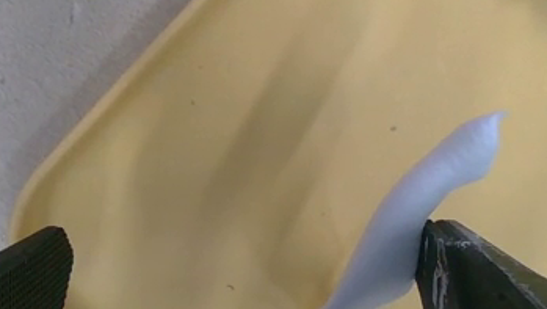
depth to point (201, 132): 0.185 meters.
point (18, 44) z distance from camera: 0.173 meters.
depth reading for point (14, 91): 0.176 meters.
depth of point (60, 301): 0.145 meters.
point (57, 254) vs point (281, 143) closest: Point (57, 254).
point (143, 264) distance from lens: 0.190 meters.
